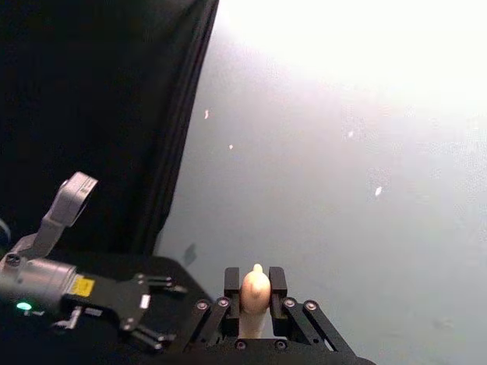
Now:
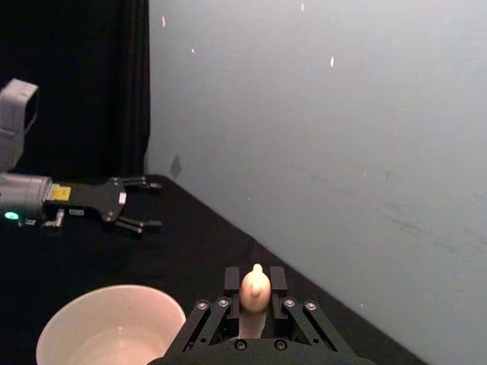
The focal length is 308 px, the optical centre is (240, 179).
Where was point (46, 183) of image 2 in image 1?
[71, 273]
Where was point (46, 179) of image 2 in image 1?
[72, 269]
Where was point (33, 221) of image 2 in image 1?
[42, 312]
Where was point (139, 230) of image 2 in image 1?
[157, 346]
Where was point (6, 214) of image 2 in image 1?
[19, 304]
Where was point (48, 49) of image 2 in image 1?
[95, 122]
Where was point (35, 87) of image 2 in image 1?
[94, 182]
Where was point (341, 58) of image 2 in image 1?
[388, 189]
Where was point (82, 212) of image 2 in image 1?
[99, 313]
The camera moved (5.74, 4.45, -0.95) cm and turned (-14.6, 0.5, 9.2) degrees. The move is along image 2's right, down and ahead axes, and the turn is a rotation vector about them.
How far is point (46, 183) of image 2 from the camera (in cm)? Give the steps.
Same point in image 1: (71, 273)
Lens distortion: small
Without the rotation = (71, 273) rotated by (14.6, -0.5, -9.2) degrees = (87, 217)
Shift in x = 87 - 46 = 41 px
Pixels from centre = 87 - 240 = -153 px
Depth = (focal length · move right - pixels from centre · move ahead) / shift = (308 · 5.74 - (-153) · (-0.95)) / 41 = (1767.92 - 145.35) / 41 = 1622.57 / 41 = 39.6 cm
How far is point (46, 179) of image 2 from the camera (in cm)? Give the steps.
Same point in image 1: (72, 269)
Lens distortion: small
Without the rotation = (72, 269) rotated by (14.6, -0.5, -9.2) degrees = (87, 213)
Shift in x = 87 - 46 = 41 px
Pixels from centre = 87 - 240 = -153 px
Depth = (focal length · move right - pixels from centre · move ahead) / shift = (308 · 5.74 - (-153) · (-0.95)) / 41 = (1767.92 - 145.35) / 41 = 1622.57 / 41 = 39.6 cm
